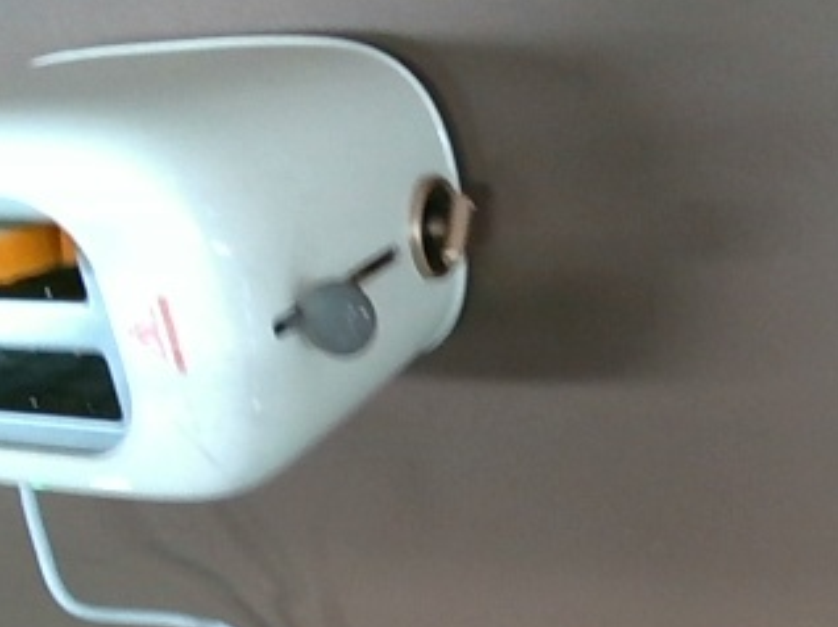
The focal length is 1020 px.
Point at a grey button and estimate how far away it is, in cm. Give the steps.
Location: (335, 312)
Edges: (296, 318), (375, 318)
Apparent size = 375 − 296 = 79 px
True size ≈ 2.4 cm
Depth = focal length × true size ÷ apparent size = 1020 × 2.4 ÷ 79 = 31.0 cm
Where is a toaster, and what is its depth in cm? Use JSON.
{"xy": [122, 262], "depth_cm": 28.9}
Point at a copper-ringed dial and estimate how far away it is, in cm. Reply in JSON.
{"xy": [444, 227], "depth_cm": 38.7}
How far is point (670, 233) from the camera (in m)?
0.401
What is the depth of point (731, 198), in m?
0.387
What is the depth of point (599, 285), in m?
0.422
